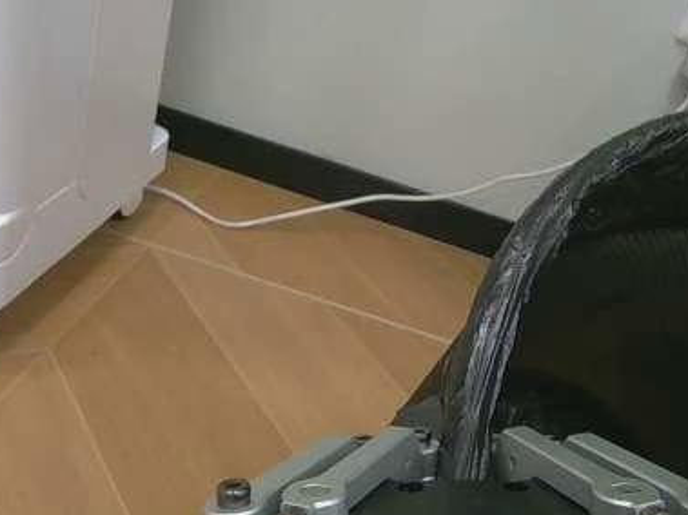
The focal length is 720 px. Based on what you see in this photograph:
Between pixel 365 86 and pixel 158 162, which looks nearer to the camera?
pixel 158 162

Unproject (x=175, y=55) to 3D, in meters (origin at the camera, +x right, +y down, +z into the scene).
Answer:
(-0.215, -0.260, 0.940)

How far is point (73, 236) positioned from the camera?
2.117ft

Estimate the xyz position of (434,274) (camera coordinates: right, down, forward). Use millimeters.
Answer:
(115, 22, 891)

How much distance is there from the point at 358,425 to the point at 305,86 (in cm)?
47.3

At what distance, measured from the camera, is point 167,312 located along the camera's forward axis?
0.699m

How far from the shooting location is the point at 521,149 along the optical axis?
0.900 metres

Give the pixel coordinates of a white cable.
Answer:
[356,202]

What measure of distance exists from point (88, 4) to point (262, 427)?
1.151 feet

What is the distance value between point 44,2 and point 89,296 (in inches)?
11.66

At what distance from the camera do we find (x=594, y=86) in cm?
84.6

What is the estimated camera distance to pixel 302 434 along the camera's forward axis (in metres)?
0.603

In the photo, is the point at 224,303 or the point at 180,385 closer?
the point at 180,385

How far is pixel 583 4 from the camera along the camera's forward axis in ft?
2.648

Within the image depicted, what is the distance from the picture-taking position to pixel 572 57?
836 millimetres

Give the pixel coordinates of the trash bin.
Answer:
[681, 281]

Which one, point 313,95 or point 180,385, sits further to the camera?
point 313,95

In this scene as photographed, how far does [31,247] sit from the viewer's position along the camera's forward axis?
57.7 cm

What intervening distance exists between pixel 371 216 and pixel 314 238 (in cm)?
11.3
